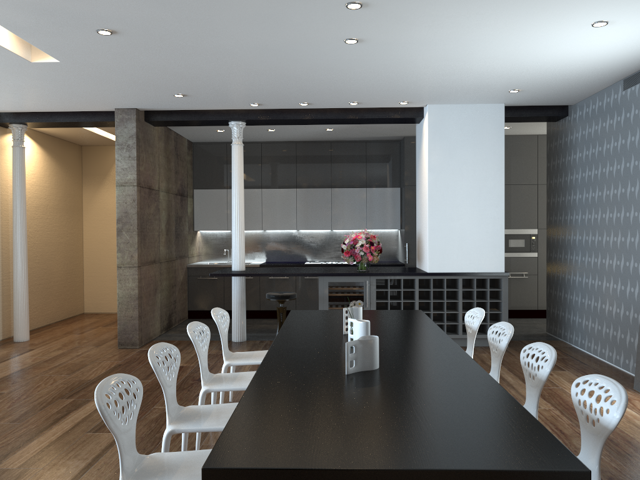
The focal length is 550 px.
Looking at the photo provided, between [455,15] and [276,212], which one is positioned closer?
[455,15]

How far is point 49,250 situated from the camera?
875 cm

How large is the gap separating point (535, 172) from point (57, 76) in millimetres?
7055

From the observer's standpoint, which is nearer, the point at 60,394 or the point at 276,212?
the point at 60,394

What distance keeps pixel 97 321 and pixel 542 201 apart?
295 inches

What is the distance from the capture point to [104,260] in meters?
9.89

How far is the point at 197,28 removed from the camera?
13.7 feet

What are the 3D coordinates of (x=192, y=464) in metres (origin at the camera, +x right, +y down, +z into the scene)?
(-0.56, 0.99, 2.44)

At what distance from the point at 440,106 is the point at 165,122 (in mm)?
3538

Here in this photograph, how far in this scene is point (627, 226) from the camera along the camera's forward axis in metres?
5.60

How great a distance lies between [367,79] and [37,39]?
298 centimetres

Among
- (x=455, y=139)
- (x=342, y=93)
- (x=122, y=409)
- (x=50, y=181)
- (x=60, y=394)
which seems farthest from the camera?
(x=50, y=181)

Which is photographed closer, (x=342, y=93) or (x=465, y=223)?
(x=342, y=93)

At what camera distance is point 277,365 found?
119 inches

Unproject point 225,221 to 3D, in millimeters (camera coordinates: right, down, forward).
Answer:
(-1636, -319, 9575)

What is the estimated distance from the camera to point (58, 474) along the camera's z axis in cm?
335

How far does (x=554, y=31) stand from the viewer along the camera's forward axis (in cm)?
429

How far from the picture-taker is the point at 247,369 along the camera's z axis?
5.88m

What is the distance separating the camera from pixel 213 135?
888cm

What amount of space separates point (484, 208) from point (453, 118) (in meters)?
1.16

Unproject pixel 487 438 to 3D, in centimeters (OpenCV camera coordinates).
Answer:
(59, 70, 195)

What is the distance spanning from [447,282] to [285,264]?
9.92 ft

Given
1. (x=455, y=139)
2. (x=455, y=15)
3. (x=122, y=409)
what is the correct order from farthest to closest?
(x=455, y=139) → (x=122, y=409) → (x=455, y=15)
